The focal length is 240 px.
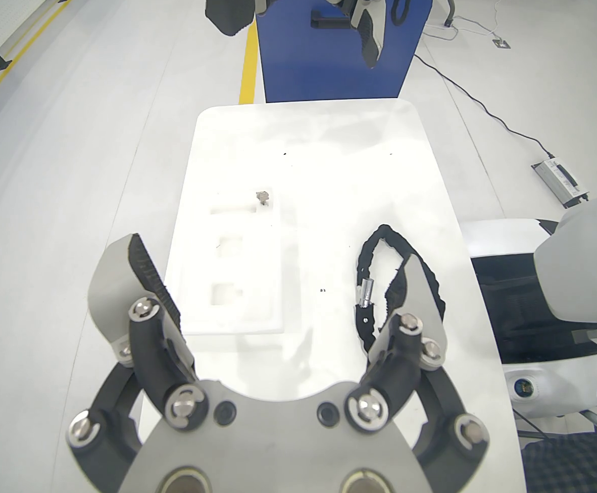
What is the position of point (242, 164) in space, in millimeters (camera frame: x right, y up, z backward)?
(-135, 198, -575)

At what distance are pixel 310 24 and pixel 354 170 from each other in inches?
14.65

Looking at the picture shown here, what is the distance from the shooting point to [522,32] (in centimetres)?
195.6

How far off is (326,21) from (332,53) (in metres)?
0.079

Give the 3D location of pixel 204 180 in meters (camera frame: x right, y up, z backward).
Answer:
(-0.222, 0.155, -0.551)

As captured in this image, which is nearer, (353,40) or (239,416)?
(239,416)

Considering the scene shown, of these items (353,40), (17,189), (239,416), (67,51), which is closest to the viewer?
(239,416)

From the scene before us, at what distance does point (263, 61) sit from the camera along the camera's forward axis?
0.636 m

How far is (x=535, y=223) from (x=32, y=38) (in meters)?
4.422

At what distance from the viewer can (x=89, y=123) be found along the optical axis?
1.468 meters

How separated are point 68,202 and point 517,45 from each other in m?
3.449

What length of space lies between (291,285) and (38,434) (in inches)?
50.14

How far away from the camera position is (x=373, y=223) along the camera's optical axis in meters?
0.510

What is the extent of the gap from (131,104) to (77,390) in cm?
174.5

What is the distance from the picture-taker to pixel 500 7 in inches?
83.83

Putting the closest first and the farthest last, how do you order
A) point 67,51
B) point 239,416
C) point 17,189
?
point 239,416 < point 17,189 < point 67,51

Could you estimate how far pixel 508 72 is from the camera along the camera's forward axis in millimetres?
1703

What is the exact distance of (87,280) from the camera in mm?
1046

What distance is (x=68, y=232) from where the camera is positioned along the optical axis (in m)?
1.144

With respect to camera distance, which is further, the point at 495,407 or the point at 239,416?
the point at 495,407

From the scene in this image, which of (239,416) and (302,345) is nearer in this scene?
(239,416)

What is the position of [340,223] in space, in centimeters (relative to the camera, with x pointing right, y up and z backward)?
(8.7, 4.7, -50.9)

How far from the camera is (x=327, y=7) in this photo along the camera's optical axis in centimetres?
52.5
